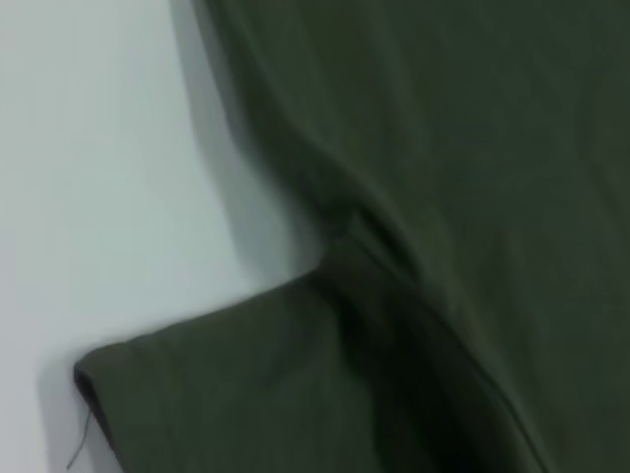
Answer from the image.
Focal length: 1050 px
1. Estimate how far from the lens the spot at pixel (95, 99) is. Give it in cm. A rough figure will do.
26 centimeters
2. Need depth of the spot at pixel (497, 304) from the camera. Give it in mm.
280 millimeters
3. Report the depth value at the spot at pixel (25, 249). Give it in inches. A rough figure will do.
9 inches
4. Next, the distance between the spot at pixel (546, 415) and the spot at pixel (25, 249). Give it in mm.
129 millimeters
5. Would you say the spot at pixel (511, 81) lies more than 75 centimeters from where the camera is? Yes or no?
no
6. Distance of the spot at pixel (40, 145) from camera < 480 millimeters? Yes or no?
yes
